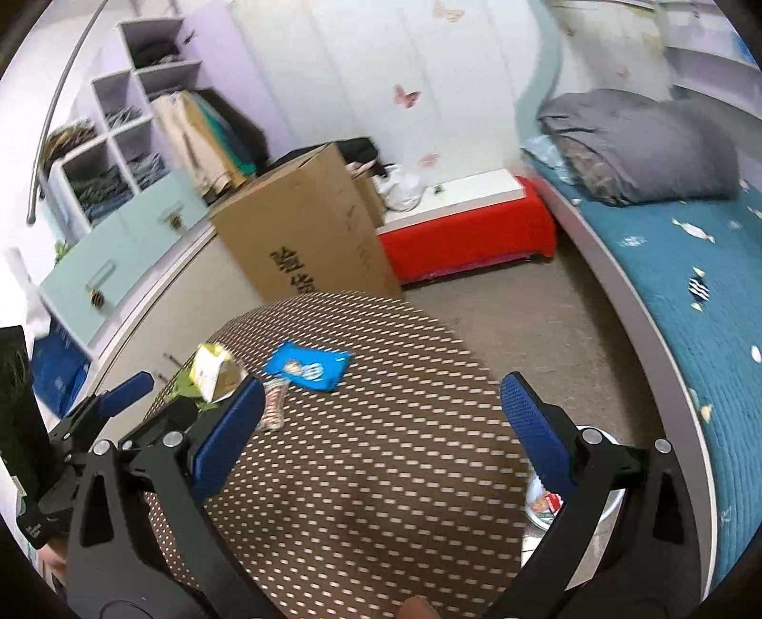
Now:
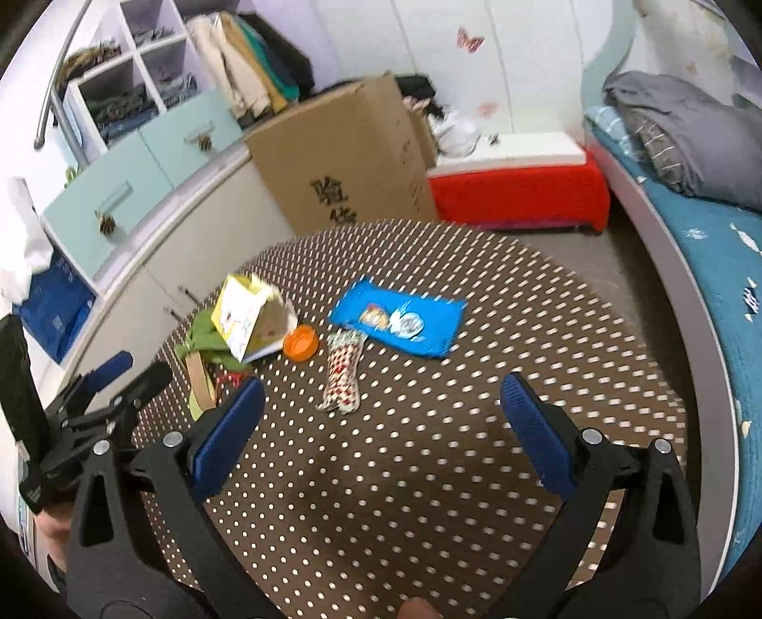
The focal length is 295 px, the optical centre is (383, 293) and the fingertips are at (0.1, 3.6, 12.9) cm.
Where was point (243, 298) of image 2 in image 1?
[209, 359]
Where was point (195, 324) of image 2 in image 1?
[178, 380]
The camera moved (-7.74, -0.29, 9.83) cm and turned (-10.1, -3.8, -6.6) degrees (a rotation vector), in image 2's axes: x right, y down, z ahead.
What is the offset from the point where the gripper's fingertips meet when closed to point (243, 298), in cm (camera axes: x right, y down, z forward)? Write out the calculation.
Match in image 1: (209, 359)
Lens distortion: too large to triangulate
Estimated depth ≈ 24.2 cm
Right of the camera ≈ -12.5 cm
Down from the camera ≈ 0.4 cm
Offset = (right, down, depth) − fingertips = (-12.5, 0.4, 24.2) − (0.1, 3.6, 12.9) = (-12.6, -3.2, 11.3) cm
Between the fingers? no
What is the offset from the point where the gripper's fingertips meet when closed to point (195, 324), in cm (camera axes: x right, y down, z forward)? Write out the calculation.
Match in image 1: (178, 380)
Lens distortion: too large to triangulate
Estimated depth ≈ 27.0 cm
Right of the camera ≈ -20.4 cm
Down from the camera ≈ 3.3 cm
Offset = (right, down, depth) − fingertips = (-20.4, 3.3, 27.0) − (0.1, 3.6, 12.9) = (-20.5, -0.3, 14.1) cm
Between the fingers? no
